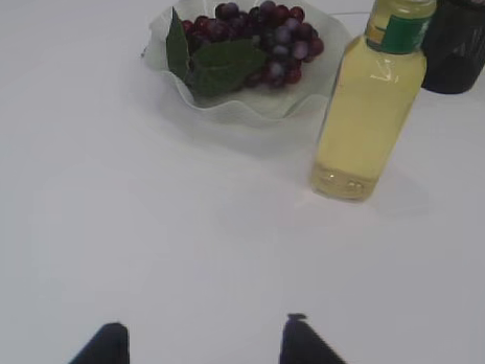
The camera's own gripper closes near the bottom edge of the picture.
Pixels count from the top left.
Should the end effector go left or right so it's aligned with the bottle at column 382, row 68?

Right.

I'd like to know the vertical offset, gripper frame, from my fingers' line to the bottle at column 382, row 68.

0.044 meters up.

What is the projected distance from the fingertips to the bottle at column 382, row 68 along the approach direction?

0.279 meters.

